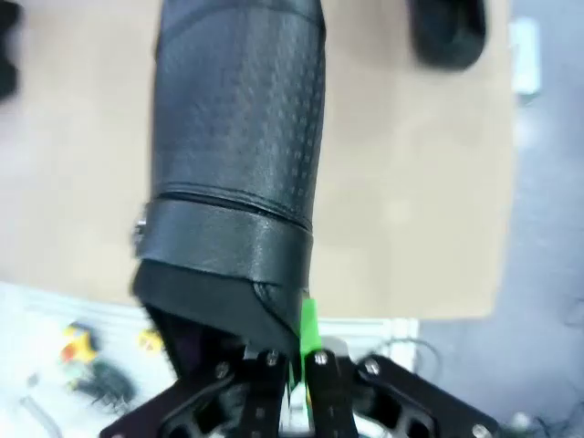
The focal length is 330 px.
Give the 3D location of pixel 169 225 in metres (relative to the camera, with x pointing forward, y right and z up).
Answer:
(0.098, -0.038, 0.000)

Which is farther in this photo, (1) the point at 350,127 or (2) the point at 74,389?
(2) the point at 74,389

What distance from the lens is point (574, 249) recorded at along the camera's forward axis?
1164 mm

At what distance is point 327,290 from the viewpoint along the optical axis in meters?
0.402

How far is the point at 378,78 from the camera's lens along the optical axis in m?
0.310

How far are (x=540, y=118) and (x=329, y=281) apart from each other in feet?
4.134

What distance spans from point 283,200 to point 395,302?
13.18 inches

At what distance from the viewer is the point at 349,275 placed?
39.0 centimetres

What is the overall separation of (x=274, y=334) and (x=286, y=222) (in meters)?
0.036

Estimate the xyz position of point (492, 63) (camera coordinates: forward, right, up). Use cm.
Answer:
(28.0, 21.5, 17.4)

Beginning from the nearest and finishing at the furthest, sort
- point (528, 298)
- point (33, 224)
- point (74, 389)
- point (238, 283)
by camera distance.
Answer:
point (238, 283)
point (33, 224)
point (74, 389)
point (528, 298)

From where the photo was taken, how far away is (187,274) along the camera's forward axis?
3.76 inches

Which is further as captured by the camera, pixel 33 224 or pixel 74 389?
pixel 74 389

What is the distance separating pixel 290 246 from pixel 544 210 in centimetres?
151.1

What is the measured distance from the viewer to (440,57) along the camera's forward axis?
0.854 feet

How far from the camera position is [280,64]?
0.104 metres

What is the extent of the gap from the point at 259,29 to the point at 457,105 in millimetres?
280

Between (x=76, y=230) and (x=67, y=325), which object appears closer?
(x=76, y=230)

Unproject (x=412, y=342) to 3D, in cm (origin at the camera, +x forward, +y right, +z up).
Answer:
(56.9, 22.6, -22.1)

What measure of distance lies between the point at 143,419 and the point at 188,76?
114 millimetres

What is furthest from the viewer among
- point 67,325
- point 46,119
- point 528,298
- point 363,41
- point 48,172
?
point 528,298

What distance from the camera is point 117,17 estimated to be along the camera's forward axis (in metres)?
0.318

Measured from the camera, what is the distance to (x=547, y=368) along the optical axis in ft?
4.579
